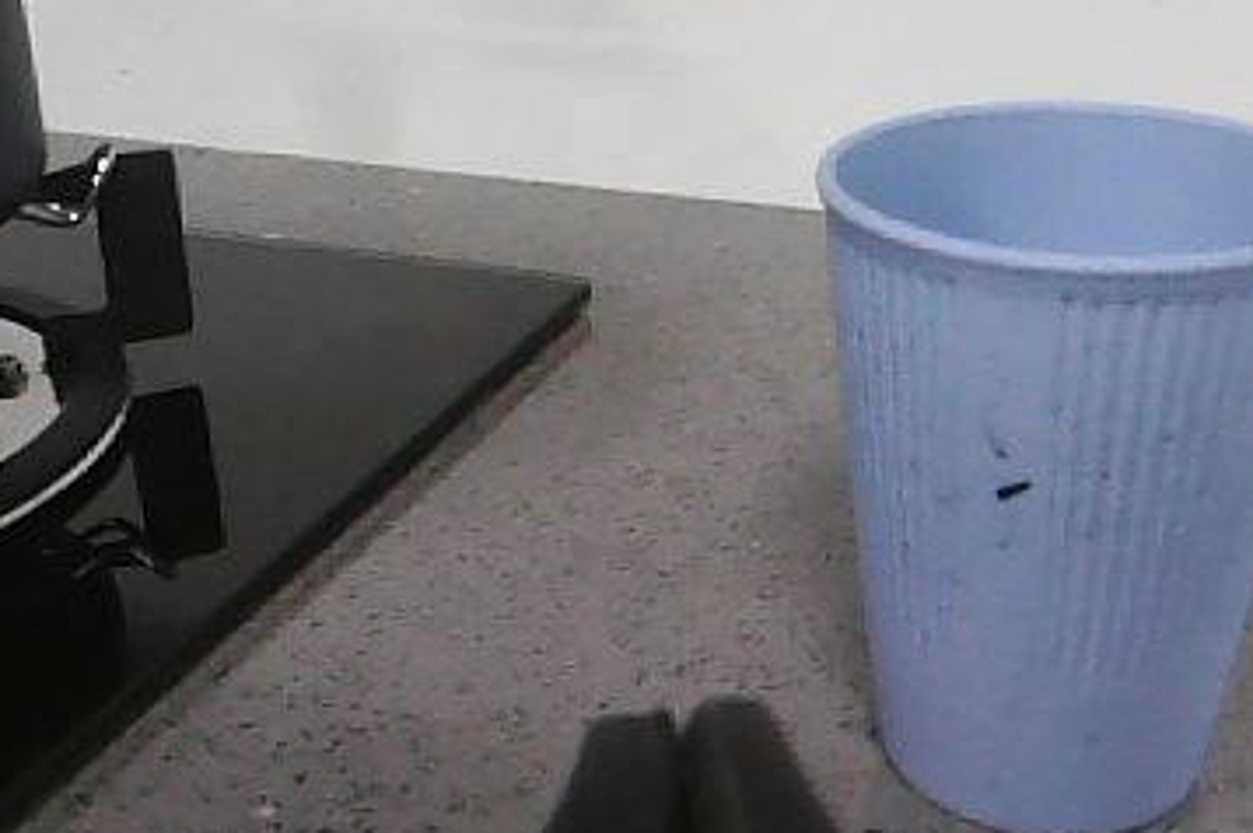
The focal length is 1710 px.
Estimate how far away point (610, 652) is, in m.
0.34
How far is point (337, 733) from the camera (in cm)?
31.9
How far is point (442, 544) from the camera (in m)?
0.39
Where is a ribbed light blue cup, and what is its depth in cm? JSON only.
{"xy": [1086, 292], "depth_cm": 22.9}
